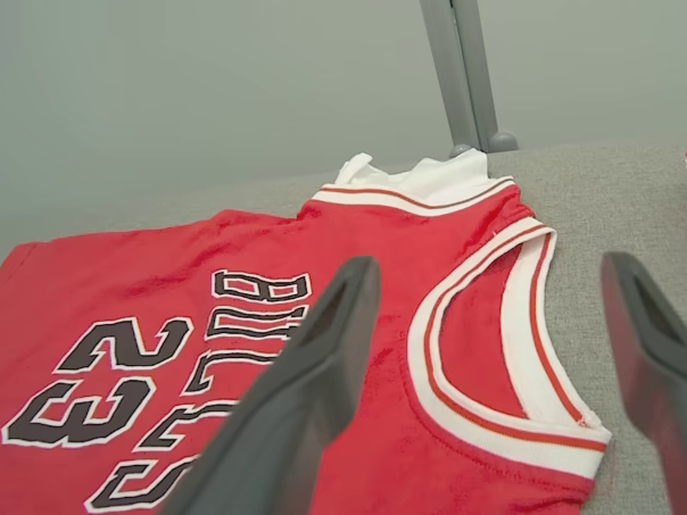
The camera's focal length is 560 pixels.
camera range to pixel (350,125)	80.1 cm
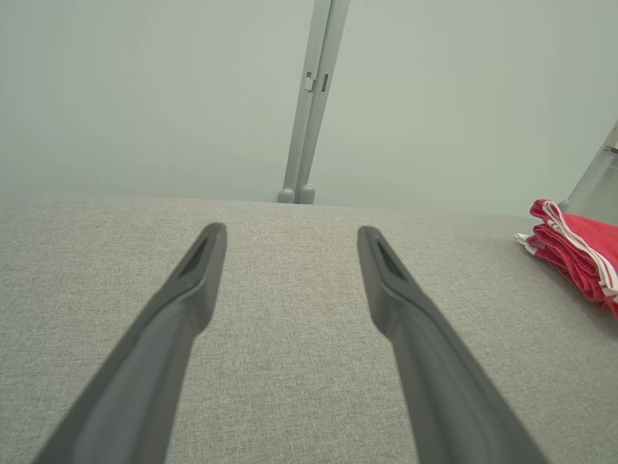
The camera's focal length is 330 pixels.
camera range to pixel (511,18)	70.8 cm
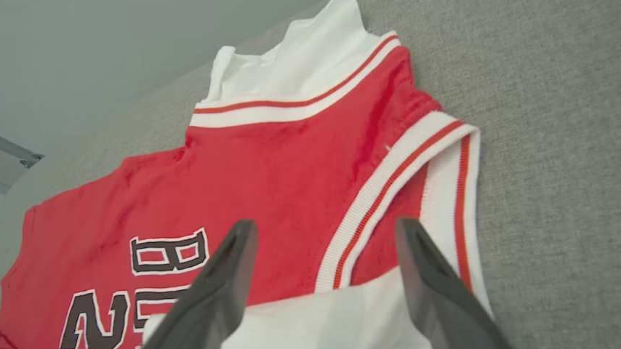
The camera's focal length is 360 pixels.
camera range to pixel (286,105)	20.9 cm
